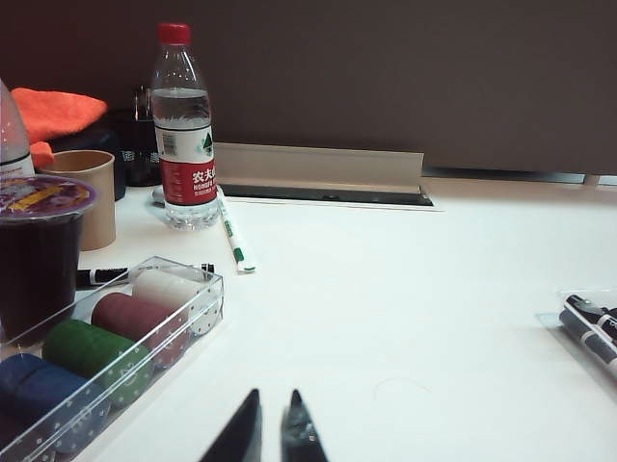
Q1. Straight-line distance, the black-ended pen located at (107, 275) to the green-tipped pen located at (230, 232)? Use a full sentence.
A1. The black-ended pen located at (107, 275) and the green-tipped pen located at (230, 232) are 14.9 cm apart.

Q2. What distance separates the black-ended pen located at (107, 275) from the camera? Use a full sentence.
A2. The camera is separated from the black-ended pen located at (107, 275) by 41.4 cm.

Q3. Give me the difference in range between the green-tipped pen located at (230, 232) and the point at (366, 344), the first being farther. Use a full sentence.
A3. The extra depth of the green-tipped pen located at (230, 232) over the point at (366, 344) is 15.8 cm.

